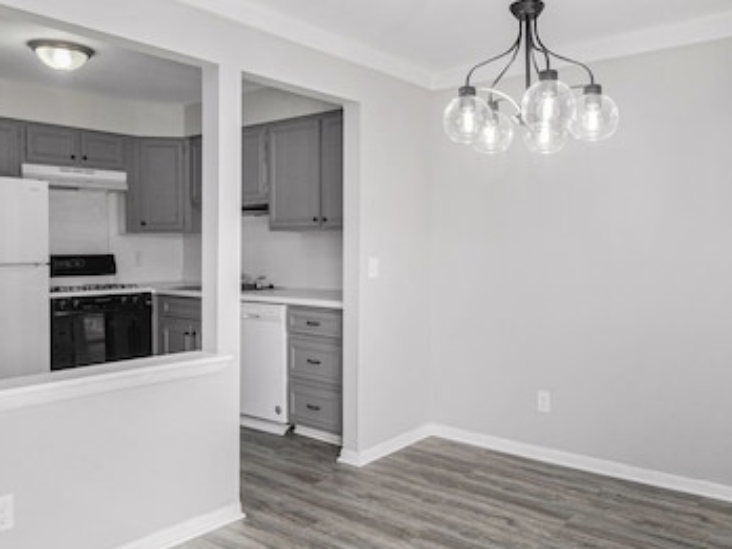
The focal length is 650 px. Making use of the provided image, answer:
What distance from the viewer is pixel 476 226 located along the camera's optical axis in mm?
4178

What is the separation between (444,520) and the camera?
3148 mm

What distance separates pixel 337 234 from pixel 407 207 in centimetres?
78

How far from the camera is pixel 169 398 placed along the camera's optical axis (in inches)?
116

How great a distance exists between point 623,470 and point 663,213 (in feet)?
4.74

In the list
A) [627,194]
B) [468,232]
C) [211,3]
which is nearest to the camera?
[211,3]

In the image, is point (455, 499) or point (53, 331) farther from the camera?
point (53, 331)

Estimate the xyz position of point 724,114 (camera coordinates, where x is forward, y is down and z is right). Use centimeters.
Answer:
(319, -82, 183)

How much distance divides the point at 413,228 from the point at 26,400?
249 centimetres

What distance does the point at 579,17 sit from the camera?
326 centimetres

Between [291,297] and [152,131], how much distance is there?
2179mm

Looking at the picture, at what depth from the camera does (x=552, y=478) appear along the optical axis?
3.65 metres

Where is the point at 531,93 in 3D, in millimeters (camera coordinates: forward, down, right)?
(2004, -570, 522)

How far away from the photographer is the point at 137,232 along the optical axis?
5.55 meters

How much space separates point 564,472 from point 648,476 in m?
0.46

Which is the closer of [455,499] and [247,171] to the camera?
[455,499]

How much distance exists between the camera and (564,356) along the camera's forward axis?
12.6 feet

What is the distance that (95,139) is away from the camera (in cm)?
515

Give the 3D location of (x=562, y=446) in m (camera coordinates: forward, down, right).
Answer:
(3.87, 1.02, 1.18)

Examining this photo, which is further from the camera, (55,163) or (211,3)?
(55,163)

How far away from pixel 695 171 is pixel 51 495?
3.29m

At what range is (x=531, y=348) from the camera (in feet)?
13.0

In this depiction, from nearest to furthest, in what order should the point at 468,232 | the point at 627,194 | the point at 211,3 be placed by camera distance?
the point at 211,3, the point at 627,194, the point at 468,232
